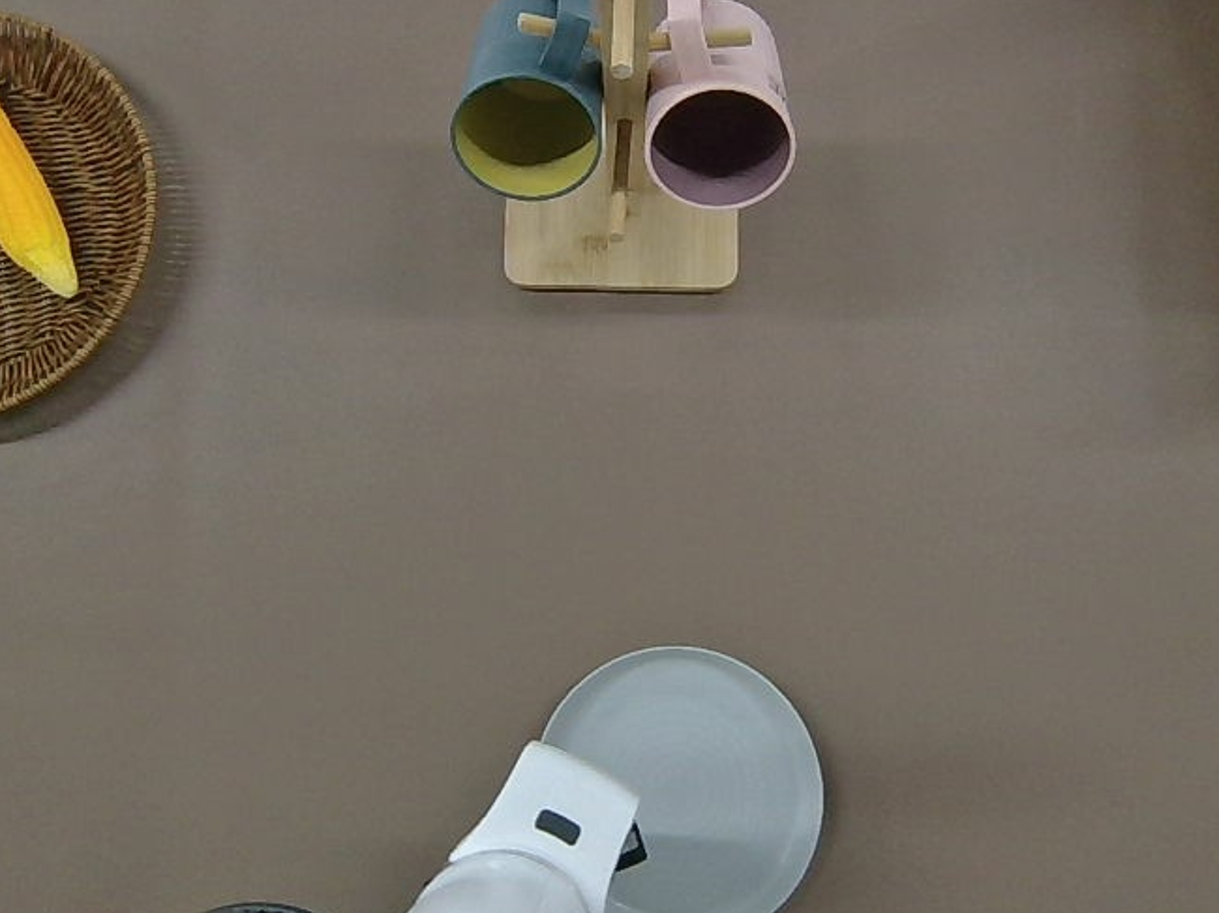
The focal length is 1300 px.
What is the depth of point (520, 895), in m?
0.550
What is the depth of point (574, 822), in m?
0.626
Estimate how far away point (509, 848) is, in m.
0.617
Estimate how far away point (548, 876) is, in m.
0.599
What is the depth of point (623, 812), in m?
0.632
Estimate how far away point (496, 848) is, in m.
0.618
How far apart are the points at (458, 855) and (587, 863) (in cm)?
6.2
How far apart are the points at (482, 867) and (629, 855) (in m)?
0.166
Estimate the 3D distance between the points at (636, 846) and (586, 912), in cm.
13.8
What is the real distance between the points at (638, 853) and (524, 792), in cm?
14.1
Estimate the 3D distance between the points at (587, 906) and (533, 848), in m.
0.037
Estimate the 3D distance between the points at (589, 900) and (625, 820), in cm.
4.0
